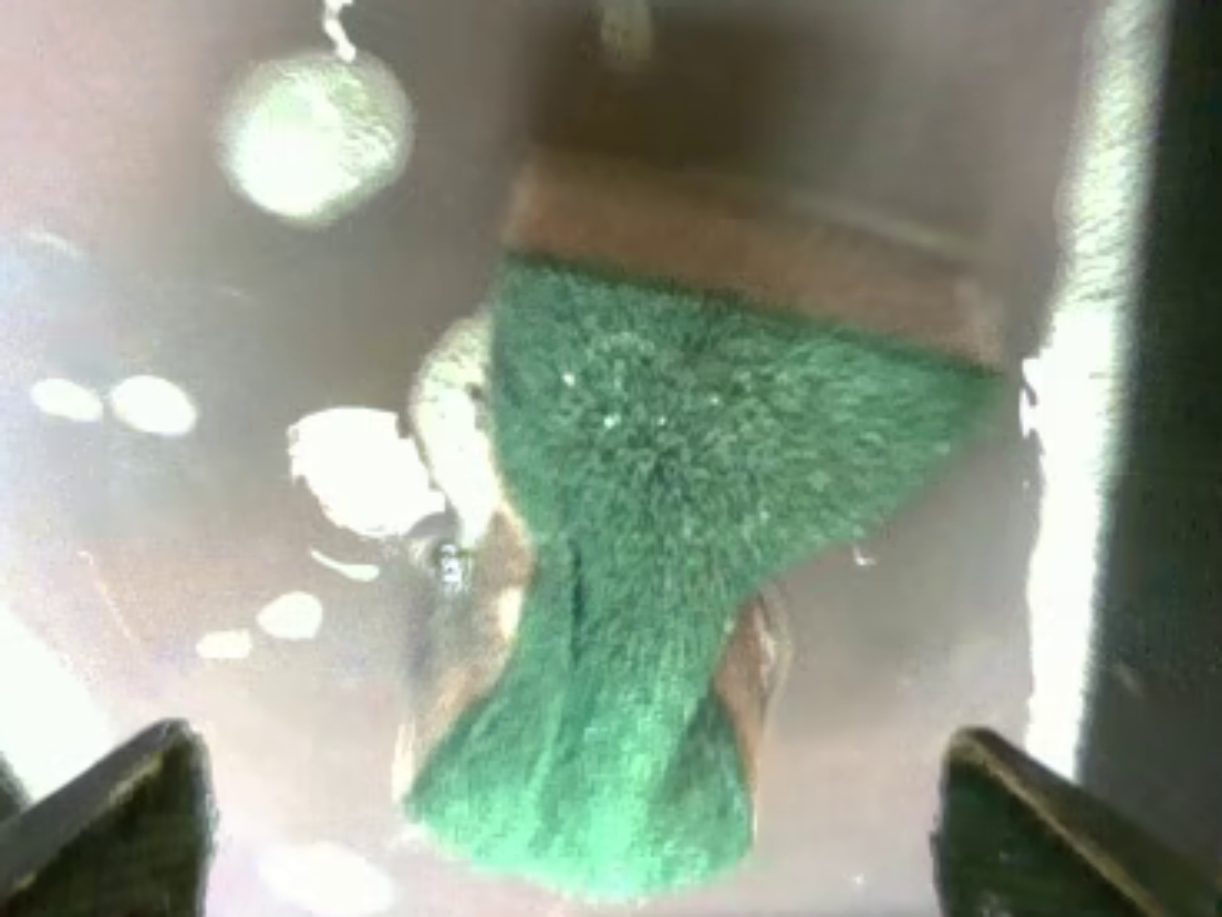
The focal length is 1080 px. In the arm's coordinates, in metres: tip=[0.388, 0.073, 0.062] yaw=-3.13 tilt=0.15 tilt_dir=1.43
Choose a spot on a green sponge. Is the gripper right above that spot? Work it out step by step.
Green sponge: at (722, 426)
Going straight down, the gripper lands at: (576, 528)
Gap right in the image: about 0.016 m
Gap up in the image: about 0.013 m
Image right, in the arm's axes = (cos(yaw), sin(yaw)) = (cos(-3.13), sin(-3.13)) = (-1.000, -0.012)
Image up, in the arm's axes = (-sin(yaw), cos(yaw)) = (0.012, -1.000)
Move = gap right * image right + gap up * image up = 0.016 * (-1.000, -0.012) + 0.013 * (0.012, -1.000) = (-0.016, -0.013) m
Target = tip + move = (0.388, 0.073) + (-0.016, -0.013) = (0.372, 0.060) m
Length of the move = sqrt((-0.016)^2 + (-0.013)^2) = 0.021 m
Lined up (within 0.02 m)? 0.021 >= 0.02, so no
